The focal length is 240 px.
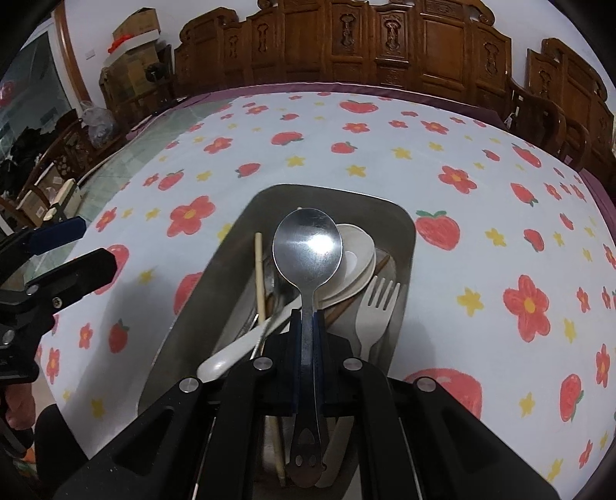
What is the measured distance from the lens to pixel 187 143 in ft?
1.345

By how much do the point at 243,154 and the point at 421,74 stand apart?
101.2cm

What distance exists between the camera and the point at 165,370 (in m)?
0.114

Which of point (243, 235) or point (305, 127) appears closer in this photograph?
point (243, 235)

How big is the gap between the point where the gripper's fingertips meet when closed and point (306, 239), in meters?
0.051

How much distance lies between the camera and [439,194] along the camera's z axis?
23.7 cm

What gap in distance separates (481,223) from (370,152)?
17.4cm

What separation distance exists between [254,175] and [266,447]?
11.50 inches

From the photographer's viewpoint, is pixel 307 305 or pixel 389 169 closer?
pixel 307 305

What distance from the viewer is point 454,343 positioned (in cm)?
14.6

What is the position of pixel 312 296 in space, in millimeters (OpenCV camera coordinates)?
(3, 21, 137)

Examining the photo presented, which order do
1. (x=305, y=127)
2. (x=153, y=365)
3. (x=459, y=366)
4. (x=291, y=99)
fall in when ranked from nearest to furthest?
(x=153, y=365)
(x=459, y=366)
(x=305, y=127)
(x=291, y=99)

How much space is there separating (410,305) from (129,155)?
0.732m

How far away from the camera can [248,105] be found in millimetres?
491

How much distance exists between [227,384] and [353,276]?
11.7cm

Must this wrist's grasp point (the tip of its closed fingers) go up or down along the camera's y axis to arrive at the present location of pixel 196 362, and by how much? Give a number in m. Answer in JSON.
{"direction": "down", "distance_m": 0.036}

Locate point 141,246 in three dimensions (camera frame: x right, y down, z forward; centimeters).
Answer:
(-20.7, -1.6, 24.5)

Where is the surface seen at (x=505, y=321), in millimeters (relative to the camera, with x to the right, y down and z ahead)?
(170, 53, 145)

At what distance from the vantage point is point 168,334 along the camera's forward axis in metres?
0.118

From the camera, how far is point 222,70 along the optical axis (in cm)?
108.1

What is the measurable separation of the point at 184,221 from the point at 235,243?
0.443ft

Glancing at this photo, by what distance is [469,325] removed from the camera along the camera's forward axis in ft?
0.496

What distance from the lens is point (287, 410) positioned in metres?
0.066

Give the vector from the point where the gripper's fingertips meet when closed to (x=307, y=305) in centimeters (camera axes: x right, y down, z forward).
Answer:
(-0.1, -1.0, 0.2)

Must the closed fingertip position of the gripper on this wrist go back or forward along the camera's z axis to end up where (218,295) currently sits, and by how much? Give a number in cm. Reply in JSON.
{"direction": "forward", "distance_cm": 2.9}

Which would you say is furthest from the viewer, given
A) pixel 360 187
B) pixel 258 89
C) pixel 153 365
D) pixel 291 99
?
pixel 258 89
